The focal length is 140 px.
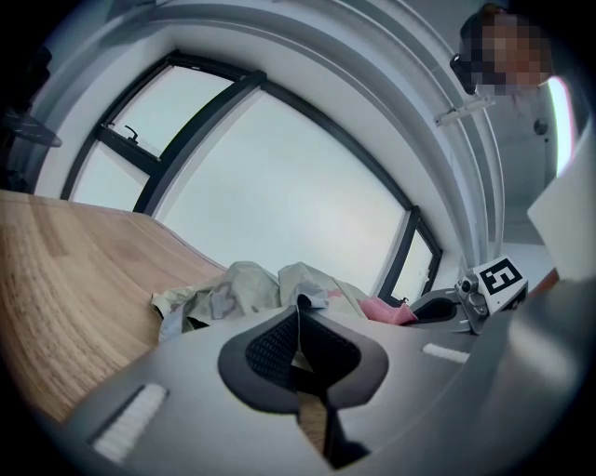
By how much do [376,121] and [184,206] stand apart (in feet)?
3.958

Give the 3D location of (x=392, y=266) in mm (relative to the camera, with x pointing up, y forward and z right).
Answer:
(-239, 1041, 800)

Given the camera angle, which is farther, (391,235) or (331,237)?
(391,235)

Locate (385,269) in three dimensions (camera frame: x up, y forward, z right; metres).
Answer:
(-0.266, 1.073, 0.748)

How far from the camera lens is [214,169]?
677 millimetres

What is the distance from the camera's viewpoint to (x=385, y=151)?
788 millimetres

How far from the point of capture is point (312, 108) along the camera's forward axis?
74.1 cm

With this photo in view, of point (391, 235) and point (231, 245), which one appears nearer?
point (231, 245)

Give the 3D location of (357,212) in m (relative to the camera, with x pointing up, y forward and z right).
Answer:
(0.184, 0.957, 0.430)

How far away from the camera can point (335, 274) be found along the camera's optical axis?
935 millimetres

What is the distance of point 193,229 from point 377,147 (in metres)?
1.269

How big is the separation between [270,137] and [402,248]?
1319 mm

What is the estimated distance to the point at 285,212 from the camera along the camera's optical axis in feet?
2.653

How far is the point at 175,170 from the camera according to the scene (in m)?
0.567

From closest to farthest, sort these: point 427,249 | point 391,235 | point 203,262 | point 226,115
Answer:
1. point 203,262
2. point 226,115
3. point 391,235
4. point 427,249

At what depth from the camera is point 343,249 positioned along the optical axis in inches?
37.05

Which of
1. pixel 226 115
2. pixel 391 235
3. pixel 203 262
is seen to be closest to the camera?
pixel 203 262

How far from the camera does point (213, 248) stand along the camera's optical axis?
0.706 m

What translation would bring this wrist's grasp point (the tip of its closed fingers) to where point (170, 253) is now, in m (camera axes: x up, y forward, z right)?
(0.020, 0.138, -0.285)

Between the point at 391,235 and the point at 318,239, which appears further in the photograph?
the point at 391,235

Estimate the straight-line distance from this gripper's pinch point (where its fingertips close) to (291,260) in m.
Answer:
0.734

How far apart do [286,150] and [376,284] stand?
4.015 feet

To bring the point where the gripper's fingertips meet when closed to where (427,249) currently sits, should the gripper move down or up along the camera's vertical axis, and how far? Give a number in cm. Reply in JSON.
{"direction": "down", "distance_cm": 8.2}

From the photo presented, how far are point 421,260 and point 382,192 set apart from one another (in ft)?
3.091

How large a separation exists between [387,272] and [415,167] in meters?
0.838

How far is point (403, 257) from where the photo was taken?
1.034m

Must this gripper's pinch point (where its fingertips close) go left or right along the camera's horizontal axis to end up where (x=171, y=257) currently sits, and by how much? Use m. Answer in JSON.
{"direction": "left", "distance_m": 0.272}
